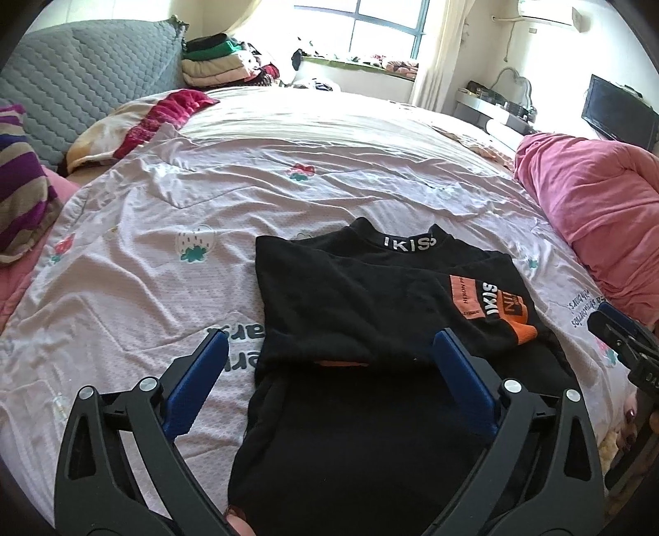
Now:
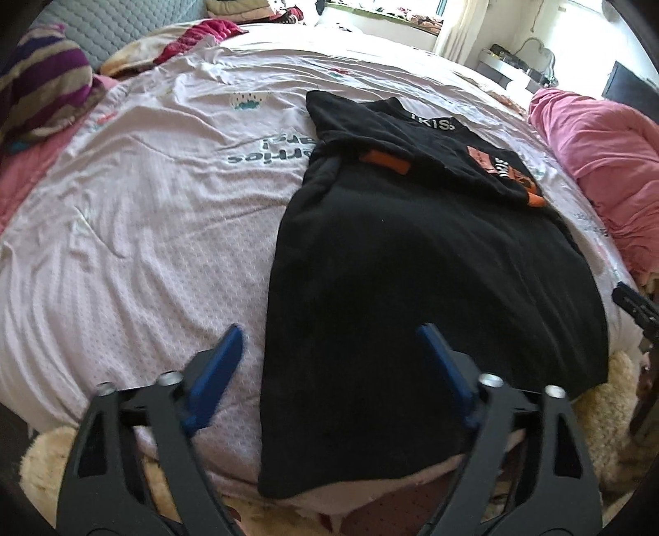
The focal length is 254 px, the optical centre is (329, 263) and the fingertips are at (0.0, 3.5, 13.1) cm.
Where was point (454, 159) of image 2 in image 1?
[429, 320]
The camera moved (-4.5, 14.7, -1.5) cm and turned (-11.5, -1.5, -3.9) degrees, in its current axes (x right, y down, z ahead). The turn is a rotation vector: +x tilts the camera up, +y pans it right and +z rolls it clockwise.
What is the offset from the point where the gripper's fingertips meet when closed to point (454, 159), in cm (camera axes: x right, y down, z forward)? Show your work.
In image 1: (429, 320)
Lens distortion: too large to triangulate
Depth ≈ 27.0 cm
Right of the camera ≈ 15.6 cm
Down from the camera ≈ -12.9 cm
From the fingertips = (right, down, depth) - fingertips = (15.6, -12.9, 27.0) - (0.0, 3.5, 13.1) = (15.6, -16.4, 13.9) cm
Is that point where the fingertips would close? no
